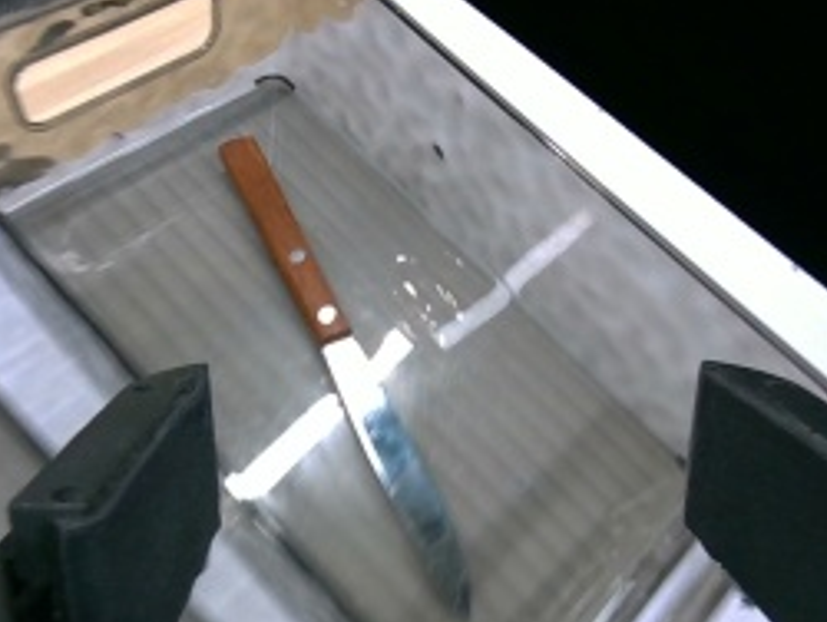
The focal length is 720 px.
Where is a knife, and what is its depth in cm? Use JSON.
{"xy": [415, 497], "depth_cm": 25.1}
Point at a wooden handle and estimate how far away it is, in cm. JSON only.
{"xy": [249, 167], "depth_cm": 29.4}
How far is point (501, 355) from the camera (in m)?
0.28
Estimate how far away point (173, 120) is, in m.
0.30
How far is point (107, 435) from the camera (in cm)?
7.9
